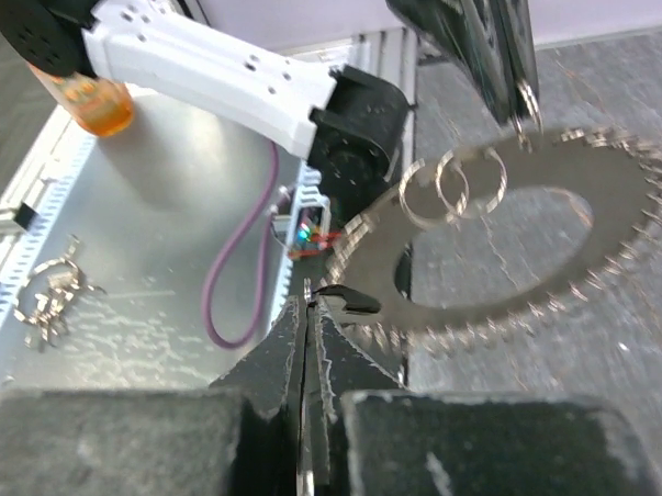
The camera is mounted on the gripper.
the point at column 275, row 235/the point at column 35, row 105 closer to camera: The point at column 275, row 235.
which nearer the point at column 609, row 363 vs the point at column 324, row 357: The point at column 324, row 357.
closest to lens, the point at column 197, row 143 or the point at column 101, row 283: The point at column 101, row 283.
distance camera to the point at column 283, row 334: 11 cm.
